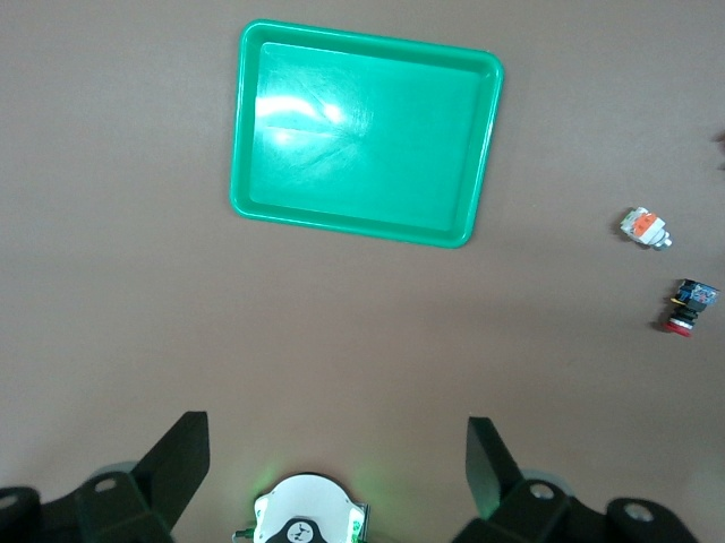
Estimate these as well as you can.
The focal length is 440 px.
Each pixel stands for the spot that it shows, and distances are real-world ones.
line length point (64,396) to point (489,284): 71.3 centimeters
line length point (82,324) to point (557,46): 79.8 centimeters
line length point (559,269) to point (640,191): 15.1 centimeters
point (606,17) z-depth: 55.0 centimeters
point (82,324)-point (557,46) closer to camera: Point (557,46)
